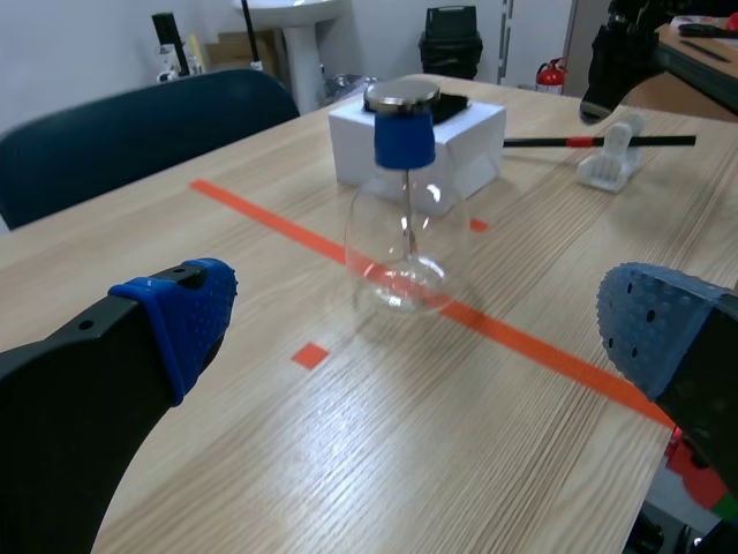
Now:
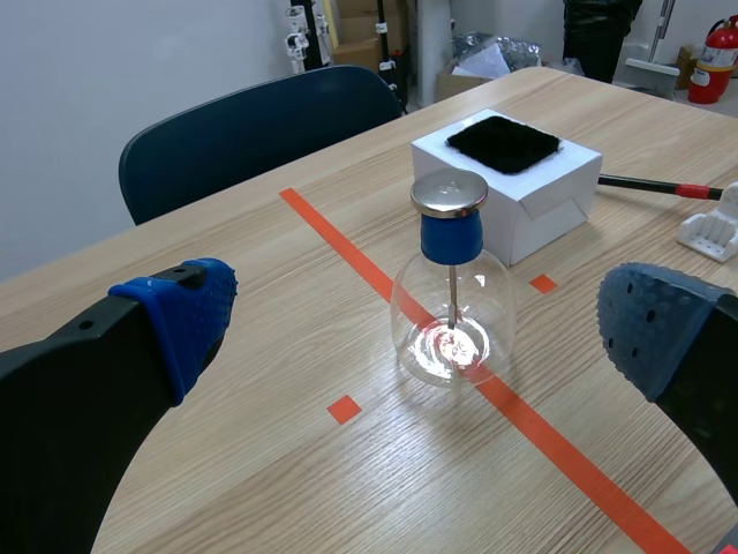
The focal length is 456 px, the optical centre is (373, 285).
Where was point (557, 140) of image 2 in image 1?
[465, 98]
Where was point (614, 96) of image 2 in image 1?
[491, 90]
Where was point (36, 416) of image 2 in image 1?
on the gripper
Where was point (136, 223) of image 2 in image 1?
[11, 227]
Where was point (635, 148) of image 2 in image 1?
[521, 123]
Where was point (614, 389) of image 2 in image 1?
[565, 294]
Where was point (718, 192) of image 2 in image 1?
[600, 139]
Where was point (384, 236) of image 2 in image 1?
[311, 207]
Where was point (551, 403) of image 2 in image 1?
[515, 313]
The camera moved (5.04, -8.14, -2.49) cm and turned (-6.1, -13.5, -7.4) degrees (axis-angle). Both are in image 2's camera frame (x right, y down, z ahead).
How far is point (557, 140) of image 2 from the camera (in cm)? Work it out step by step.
Same point in image 1: (465, 98)
Lens distortion: small
Corrected for the turn = (465, 98) rotated by (6.1, 13.5, 7.4) degrees = (624, 41)
Parallax in y = 41 - 140 = -99 px
Pixels from centre = 41 - 285 = -244 px
Depth = (focal length * move down - pixels from centre * move ahead) / parallax = (456 * (-8.14) - (-244) * (-2.49)) / (-99) = (-3711.84 - 607.56) / (-99) = -4319.4 / (-99) = 43.6 cm
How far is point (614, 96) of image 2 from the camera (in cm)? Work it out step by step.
Same point in image 1: (491, 90)
Lens distortion: small
Corrected for the turn = (491, 90) rotated by (6.1, 13.5, 7.4) degrees = (659, 32)
Parallax in y = 32 - 96 = -64 px
Pixels from centre = 32 - 285 = -253 px
Depth = (focal length * move down - pixels from centre * move ahead) / parallax = (456 * (-8.14) - (-253) * (-2.49)) / (-64) = (-3711.84 - 629.97) / (-64) = -4341.81 / (-64) = 67.8 cm
